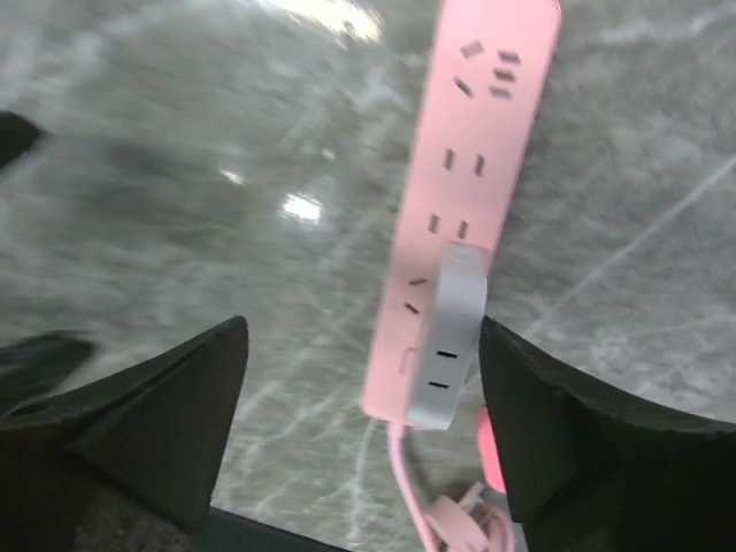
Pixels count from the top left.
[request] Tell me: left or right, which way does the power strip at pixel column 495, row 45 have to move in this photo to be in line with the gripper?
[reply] left
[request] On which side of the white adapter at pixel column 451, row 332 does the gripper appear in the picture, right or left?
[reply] left
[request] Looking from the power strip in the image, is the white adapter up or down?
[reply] down
